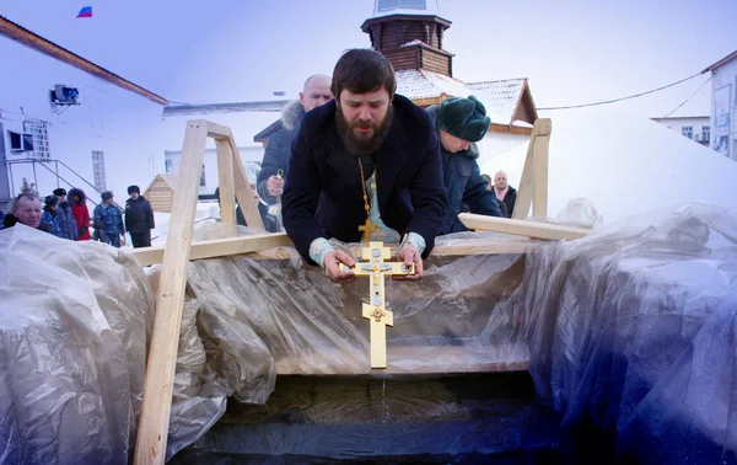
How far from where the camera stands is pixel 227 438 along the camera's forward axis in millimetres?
2309

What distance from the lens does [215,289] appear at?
2520 mm

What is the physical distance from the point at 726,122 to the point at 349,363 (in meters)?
14.7

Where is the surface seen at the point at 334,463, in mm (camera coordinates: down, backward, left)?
(891, -2139, 131)

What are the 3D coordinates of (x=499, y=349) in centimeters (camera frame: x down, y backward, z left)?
(57, -269, -64)

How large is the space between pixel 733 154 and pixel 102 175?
600 inches

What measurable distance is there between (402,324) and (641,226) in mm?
1286

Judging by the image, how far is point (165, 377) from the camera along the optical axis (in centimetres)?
180

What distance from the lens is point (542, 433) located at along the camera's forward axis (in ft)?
7.46

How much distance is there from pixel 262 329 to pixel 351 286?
500 millimetres

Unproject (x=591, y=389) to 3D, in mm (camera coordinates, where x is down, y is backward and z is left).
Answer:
(571, -2018, -814)

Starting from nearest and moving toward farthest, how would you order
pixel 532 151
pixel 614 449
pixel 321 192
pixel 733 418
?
pixel 733 418
pixel 614 449
pixel 321 192
pixel 532 151

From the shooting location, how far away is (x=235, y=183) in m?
3.16

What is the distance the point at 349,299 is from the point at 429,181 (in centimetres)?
78

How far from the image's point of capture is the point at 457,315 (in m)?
2.88

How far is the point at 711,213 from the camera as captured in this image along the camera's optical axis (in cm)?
190

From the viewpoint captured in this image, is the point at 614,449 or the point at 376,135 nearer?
the point at 614,449

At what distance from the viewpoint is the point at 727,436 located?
50.3 inches

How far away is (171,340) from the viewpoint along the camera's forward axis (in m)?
1.88

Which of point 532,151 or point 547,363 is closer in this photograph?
point 547,363

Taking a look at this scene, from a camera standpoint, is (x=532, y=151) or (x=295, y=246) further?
(x=532, y=151)

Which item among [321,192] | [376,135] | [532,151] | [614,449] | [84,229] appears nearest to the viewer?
[614,449]

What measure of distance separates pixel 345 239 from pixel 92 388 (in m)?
1.34
